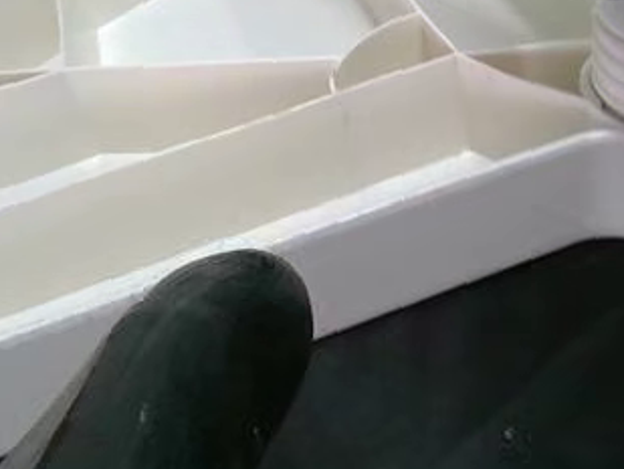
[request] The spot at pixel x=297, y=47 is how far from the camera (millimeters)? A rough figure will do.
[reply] 291 millimeters
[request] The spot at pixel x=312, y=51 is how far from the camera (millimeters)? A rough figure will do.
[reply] 287 millimeters
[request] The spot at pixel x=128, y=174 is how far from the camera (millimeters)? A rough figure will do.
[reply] 216 millimeters
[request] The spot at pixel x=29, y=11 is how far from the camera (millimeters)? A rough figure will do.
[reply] 328 millimeters
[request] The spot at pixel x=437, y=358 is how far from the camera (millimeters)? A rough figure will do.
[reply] 202 millimeters
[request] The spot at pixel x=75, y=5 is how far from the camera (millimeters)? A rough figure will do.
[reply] 338 millimeters
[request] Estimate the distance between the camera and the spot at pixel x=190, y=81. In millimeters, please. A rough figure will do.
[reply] 252 millimeters
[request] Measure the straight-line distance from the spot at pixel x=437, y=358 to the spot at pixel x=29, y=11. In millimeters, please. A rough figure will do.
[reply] 219 millimeters
